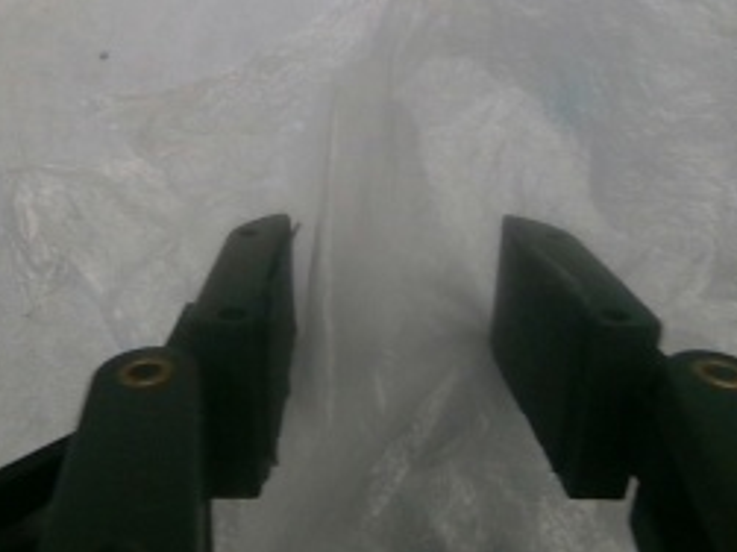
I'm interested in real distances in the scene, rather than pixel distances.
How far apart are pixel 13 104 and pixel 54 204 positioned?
3.0cm

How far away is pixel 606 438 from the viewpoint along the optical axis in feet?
0.23

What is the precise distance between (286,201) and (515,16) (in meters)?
0.07

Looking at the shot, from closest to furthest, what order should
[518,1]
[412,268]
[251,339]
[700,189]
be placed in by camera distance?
1. [251,339]
2. [412,268]
3. [700,189]
4. [518,1]

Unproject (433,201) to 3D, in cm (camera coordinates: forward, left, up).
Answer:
(10.2, -1.0, 1.2)

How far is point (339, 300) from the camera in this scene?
3.77 inches

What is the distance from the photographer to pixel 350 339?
0.09 metres

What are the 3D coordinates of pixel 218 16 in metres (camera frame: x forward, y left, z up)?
(0.142, 0.034, 0.059)

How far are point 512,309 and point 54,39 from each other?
0.388 feet

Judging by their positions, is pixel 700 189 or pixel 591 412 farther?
pixel 700 189

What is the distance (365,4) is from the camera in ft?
0.47

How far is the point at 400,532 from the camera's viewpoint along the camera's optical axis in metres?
0.08

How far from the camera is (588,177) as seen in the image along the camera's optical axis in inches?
4.27

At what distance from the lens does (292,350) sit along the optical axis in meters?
0.09

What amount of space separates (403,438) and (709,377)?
3.8 centimetres

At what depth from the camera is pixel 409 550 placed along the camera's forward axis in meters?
0.08

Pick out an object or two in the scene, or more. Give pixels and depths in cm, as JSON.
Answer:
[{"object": "bag", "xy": [371, 162], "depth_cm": 10.6}]

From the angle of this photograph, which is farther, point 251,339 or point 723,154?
point 723,154
